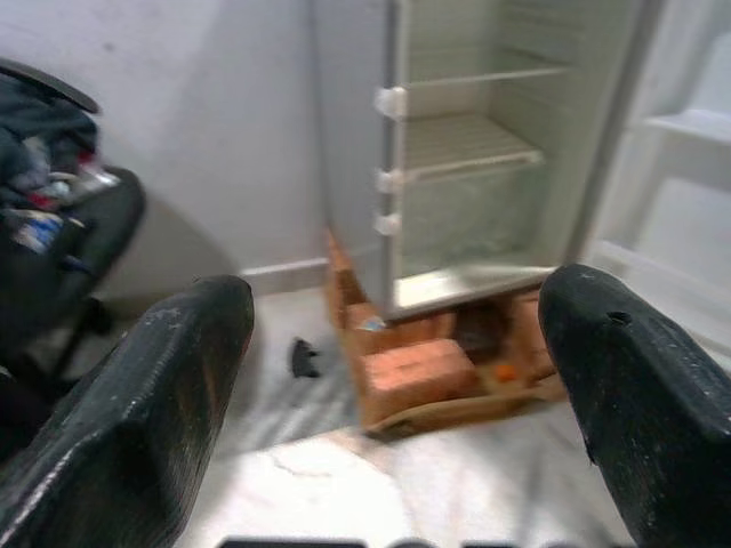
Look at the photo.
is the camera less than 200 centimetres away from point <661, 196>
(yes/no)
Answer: Yes.
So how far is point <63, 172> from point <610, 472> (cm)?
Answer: 93.0 centimetres.
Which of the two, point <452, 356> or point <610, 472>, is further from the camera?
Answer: Point <452, 356>.
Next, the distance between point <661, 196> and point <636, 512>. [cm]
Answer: 85.3 centimetres.
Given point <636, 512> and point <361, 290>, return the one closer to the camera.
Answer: Point <636, 512>.
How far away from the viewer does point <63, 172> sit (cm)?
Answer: 79.2 centimetres.
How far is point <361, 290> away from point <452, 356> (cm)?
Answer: 24.1 centimetres.
